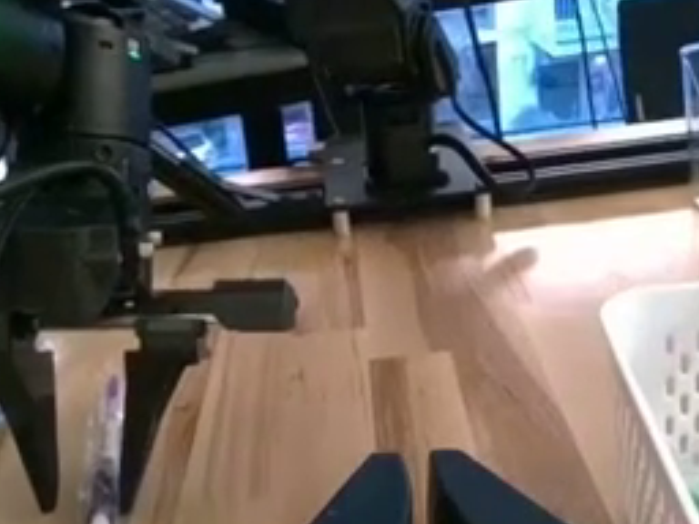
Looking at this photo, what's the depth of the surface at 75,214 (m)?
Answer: Close to 0.326 m.
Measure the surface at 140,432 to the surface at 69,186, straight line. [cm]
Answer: Around 10.5 cm.
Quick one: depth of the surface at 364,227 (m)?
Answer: Approximately 0.667 m.
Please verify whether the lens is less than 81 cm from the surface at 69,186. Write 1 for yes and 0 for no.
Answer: 1
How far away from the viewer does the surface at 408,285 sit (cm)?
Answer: About 56.3 cm from the camera.
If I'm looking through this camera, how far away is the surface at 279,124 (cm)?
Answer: Roughly 106.2 cm.
